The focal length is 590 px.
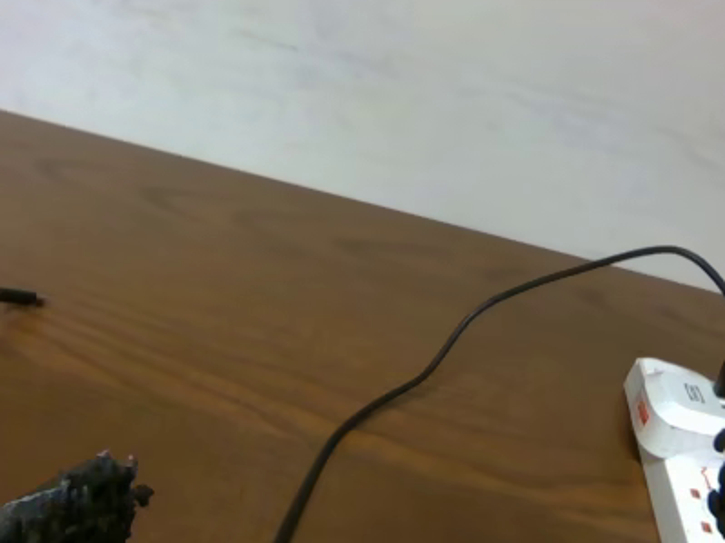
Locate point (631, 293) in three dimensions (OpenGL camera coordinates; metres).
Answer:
(0.253, -0.020, -0.534)

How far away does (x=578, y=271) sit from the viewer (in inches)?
21.68

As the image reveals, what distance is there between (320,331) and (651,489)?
9.10 inches

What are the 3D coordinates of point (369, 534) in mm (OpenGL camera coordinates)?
(4, -126, -279)

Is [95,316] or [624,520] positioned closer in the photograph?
[624,520]

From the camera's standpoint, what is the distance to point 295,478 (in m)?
0.304

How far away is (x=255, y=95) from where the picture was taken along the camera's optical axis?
1.976ft

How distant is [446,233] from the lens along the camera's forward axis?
58.8 cm

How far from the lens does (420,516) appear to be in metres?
0.291

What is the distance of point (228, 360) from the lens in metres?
0.378

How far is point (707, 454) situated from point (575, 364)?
0.396ft

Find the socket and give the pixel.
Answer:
(696, 494)

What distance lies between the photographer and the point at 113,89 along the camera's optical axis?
640 mm

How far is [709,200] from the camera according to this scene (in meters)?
0.538

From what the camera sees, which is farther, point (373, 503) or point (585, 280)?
point (585, 280)

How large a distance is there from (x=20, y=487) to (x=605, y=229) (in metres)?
0.517

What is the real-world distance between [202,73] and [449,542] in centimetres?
50.6
